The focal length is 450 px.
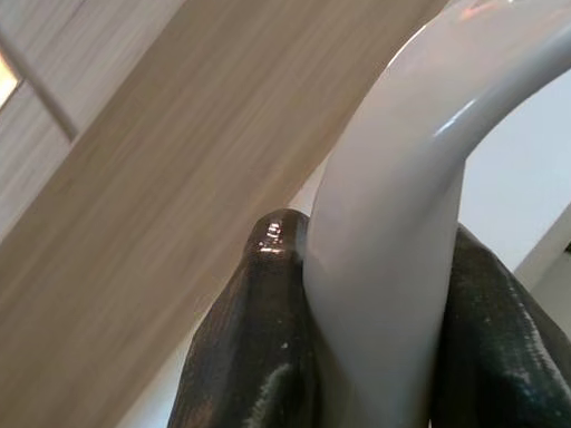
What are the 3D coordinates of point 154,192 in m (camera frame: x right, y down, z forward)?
(-0.223, -0.037, 0.764)

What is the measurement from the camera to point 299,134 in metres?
0.846

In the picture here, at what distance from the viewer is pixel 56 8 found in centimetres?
79.4

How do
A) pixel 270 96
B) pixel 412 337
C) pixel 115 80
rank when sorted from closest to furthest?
pixel 412 337 < pixel 115 80 < pixel 270 96

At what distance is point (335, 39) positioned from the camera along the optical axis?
80.4cm

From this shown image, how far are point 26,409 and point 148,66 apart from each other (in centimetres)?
66.0

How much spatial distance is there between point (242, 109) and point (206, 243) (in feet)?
0.909

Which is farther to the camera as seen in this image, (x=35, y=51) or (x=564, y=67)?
(x=35, y=51)

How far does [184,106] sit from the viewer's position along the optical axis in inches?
27.92

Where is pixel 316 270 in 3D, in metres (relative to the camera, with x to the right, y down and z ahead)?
(0.004, 0.008, 0.062)

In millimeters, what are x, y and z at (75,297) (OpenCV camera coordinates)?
(-363, 143, 774)

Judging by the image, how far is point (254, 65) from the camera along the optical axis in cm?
74.0

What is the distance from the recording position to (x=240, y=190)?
2.823 ft

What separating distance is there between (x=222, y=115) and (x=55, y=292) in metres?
0.407

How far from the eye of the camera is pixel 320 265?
0.062m

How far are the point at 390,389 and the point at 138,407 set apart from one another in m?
0.978

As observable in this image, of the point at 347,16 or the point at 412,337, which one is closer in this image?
the point at 412,337

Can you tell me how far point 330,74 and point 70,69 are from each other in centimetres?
43.4

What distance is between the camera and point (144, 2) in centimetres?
66.0

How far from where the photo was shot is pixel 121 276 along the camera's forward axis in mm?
808

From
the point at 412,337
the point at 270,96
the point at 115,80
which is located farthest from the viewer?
the point at 270,96

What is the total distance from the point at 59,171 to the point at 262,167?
1.142 feet

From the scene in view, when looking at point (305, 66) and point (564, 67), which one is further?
point (305, 66)
